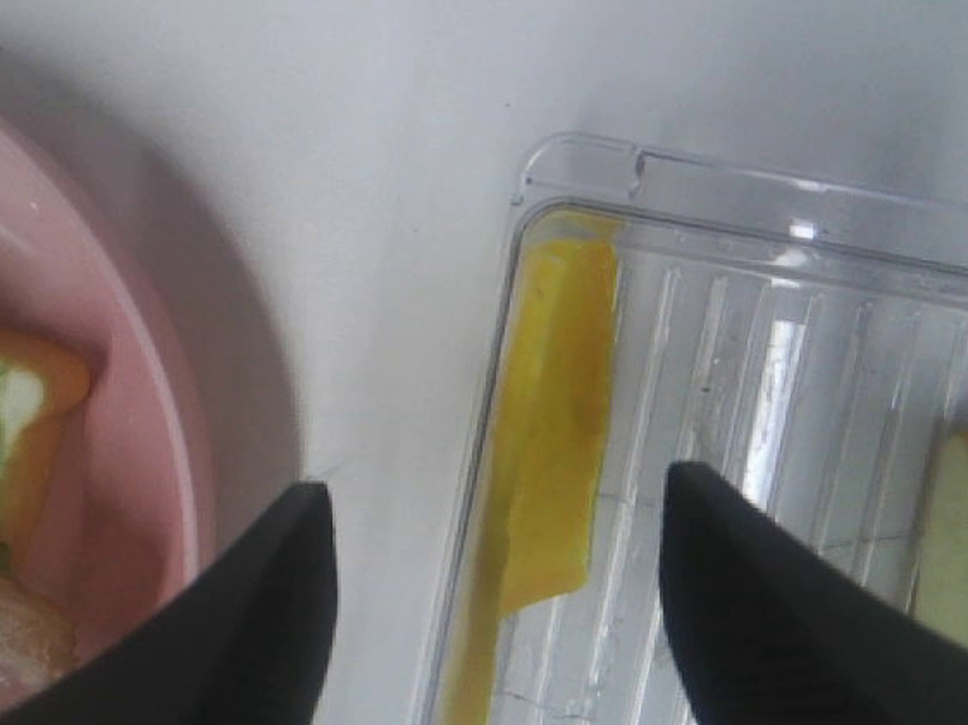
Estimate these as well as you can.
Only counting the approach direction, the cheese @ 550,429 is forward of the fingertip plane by 0.053 meters.
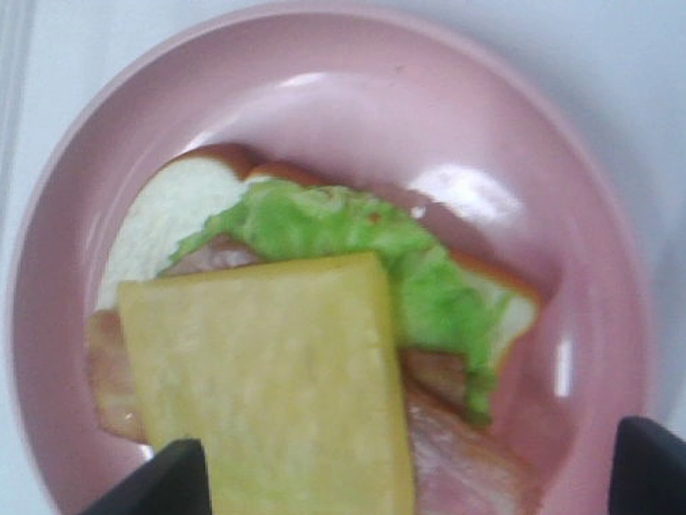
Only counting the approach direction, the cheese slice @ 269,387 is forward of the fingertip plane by 0.076 meters.
